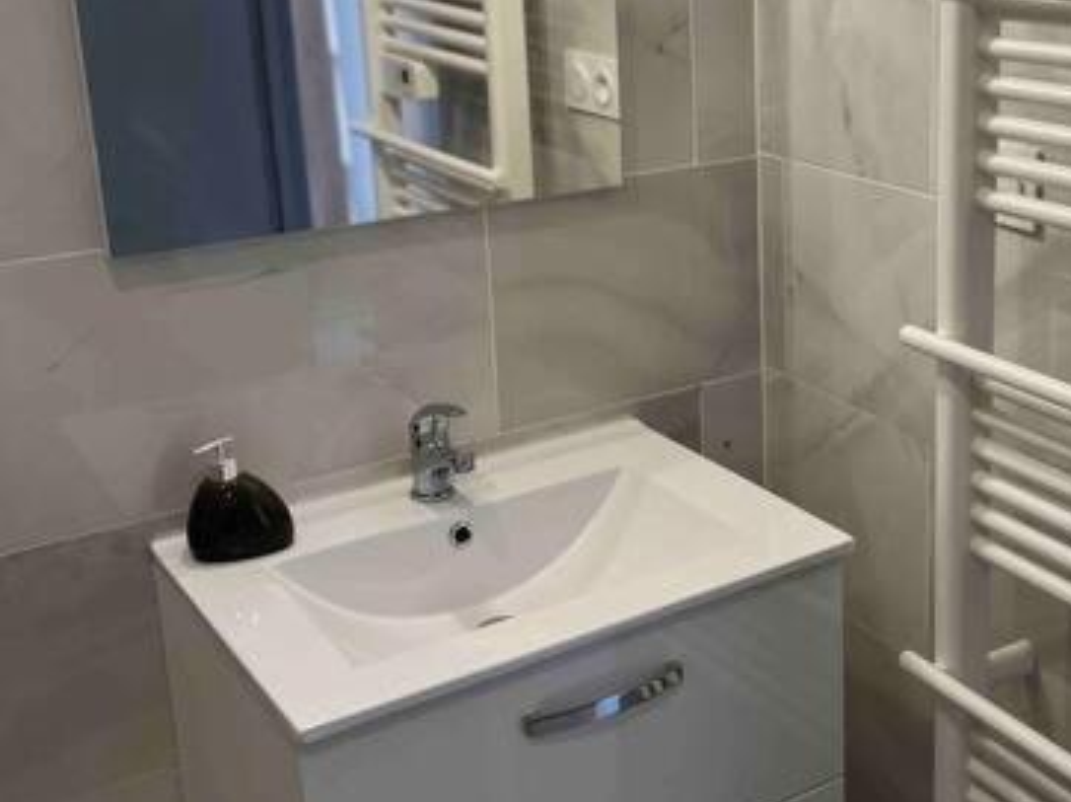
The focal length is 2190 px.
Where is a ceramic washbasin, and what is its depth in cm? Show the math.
Position in the image: (486, 569)
Opposite edges: (214, 628), (841, 534)
Size in pixels = √((841 - 214)² + (628 - 534)²) = 634 px
True size ≈ 64.9 cm
Distance = focal length · true size / size in pixels = 2190 · 64.9 / 634 = 224.2 cm
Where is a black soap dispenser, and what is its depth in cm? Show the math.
Position in the image: (235, 513)
Opposite edges: (202, 445), (255, 557)
Size in pixels = √((255 - 202)² + (557 - 445)²) = 124 px
True size ≈ 12.2 cm
Distance = focal length · true size / size in pixels = 2190 · 12.2 / 124 = 215.5 cm
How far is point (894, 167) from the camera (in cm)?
233.2
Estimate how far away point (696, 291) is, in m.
2.542
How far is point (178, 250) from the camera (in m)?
2.153
